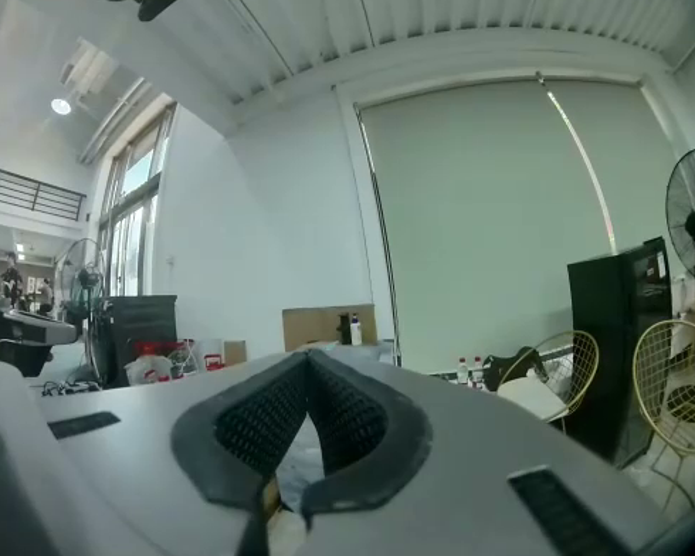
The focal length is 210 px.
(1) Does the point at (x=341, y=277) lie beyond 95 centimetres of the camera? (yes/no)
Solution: yes
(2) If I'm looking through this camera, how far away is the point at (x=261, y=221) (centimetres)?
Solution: 147.5 centimetres
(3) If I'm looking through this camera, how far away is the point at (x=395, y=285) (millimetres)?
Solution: 1402 millimetres
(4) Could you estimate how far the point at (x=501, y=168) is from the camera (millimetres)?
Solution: 1255 millimetres
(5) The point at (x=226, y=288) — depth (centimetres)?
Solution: 154.7 centimetres
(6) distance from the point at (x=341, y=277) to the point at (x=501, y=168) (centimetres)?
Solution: 135.2 centimetres
